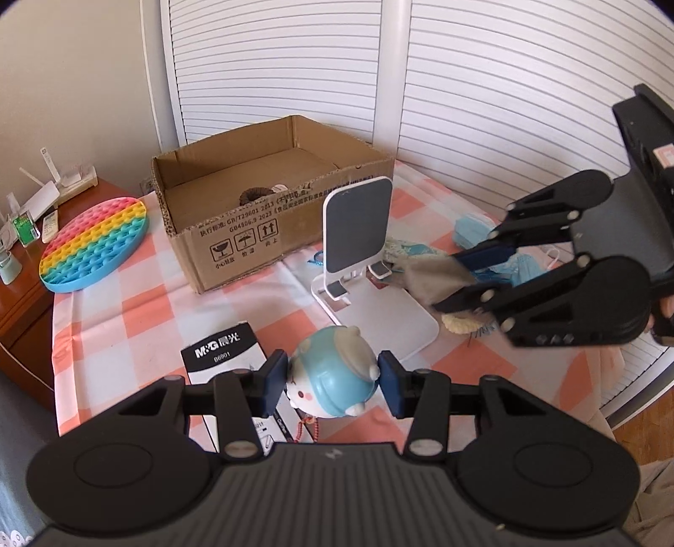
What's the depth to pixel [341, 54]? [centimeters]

48.5 cm or so.

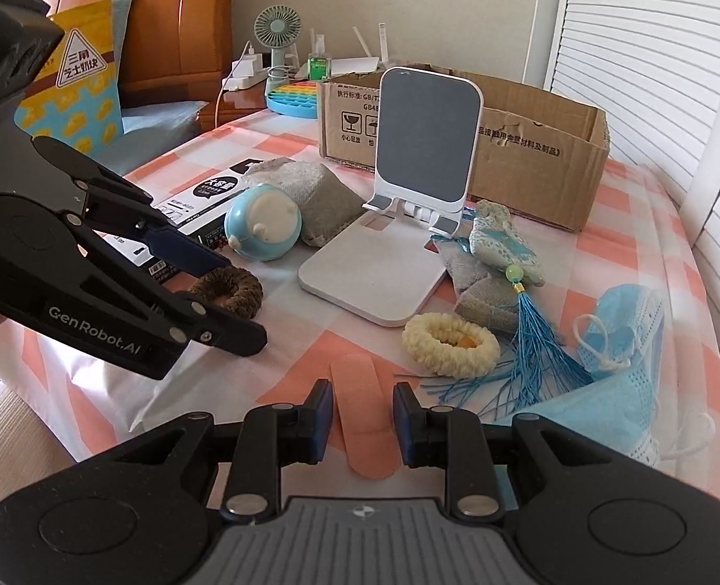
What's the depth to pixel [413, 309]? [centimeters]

20.8 cm or so.

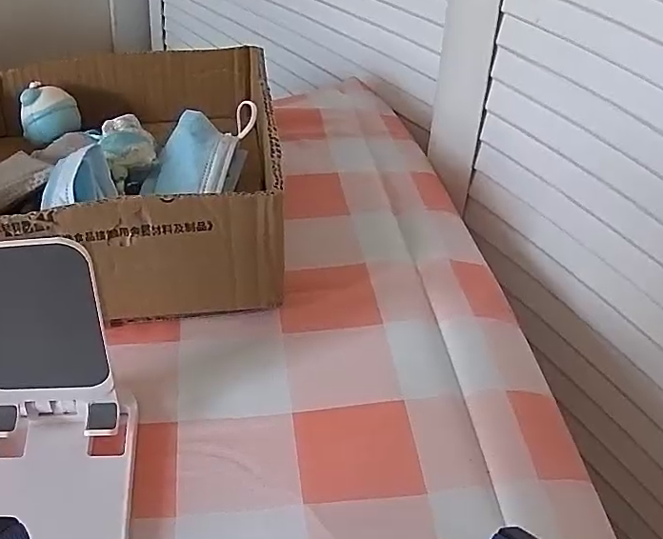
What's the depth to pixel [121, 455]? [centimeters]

30.4 cm or so.

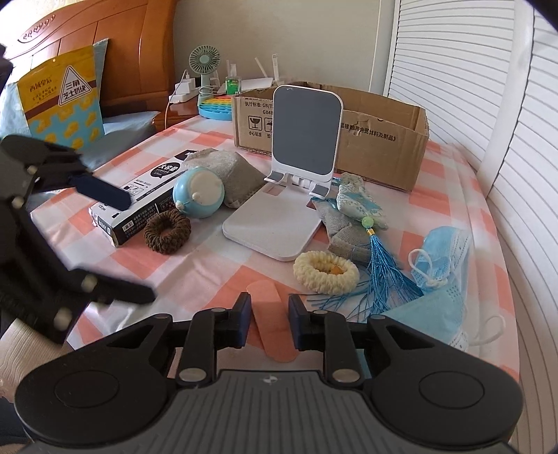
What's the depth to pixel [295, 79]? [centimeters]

92.8 cm or so.

